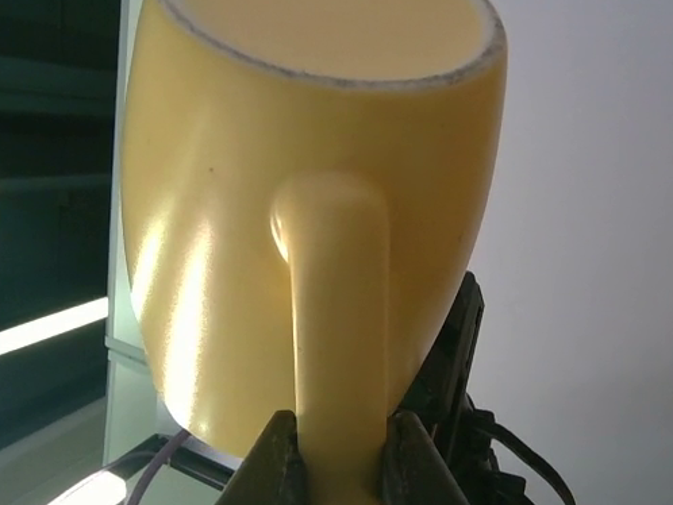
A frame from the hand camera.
<question>Which one is closer up, the spot at pixel (270, 170) or the spot at pixel (43, 295)? Answer in a sentence.</question>
<answer>Of the spot at pixel (270, 170) and the spot at pixel (43, 295), the shallower in depth is the spot at pixel (270, 170).</answer>
<question>Estimate the distance that separates the spot at pixel (270, 170) and the spot at pixel (383, 105). Answer in a sentence.</question>
<answer>A string stretched from the spot at pixel (270, 170) to the spot at pixel (383, 105) would measure 0.018 meters.</answer>
<question>Tell me how far into the scene the spot at pixel (554, 92) sits, measured from the camera. Answer in a sentence.</question>
<answer>Looking through the camera, the spot at pixel (554, 92) is about 0.612 meters away.</answer>
<question>Can you estimate how far the spot at pixel (249, 57) is from the spot at pixel (43, 295)? Answer in a sentence.</question>
<answer>The segment joining the spot at pixel (43, 295) and the spot at pixel (249, 57) has a length of 3.227 meters.</answer>
<question>what is distance of the spot at pixel (383, 105) to the camera
Answer in a sentence.</question>
<answer>From the viewpoint of this photo, the spot at pixel (383, 105) is 0.073 meters away.</answer>
<question>I want the one farther from the camera, the spot at pixel (249, 57) or the spot at pixel (252, 394). Answer in a sentence.</question>
<answer>Of the pair the spot at pixel (249, 57) and the spot at pixel (252, 394), the one farther out is the spot at pixel (252, 394).</answer>
<question>Depth reading at the spot at pixel (230, 289)? Answer in a sentence.</question>
<answer>The depth at the spot at pixel (230, 289) is 0.085 meters.</answer>
<question>So how far is the spot at pixel (554, 92) from the spot at pixel (252, 394)? Answer in a sentence.</question>
<answer>The spot at pixel (554, 92) and the spot at pixel (252, 394) sit about 0.619 meters from each other.</answer>
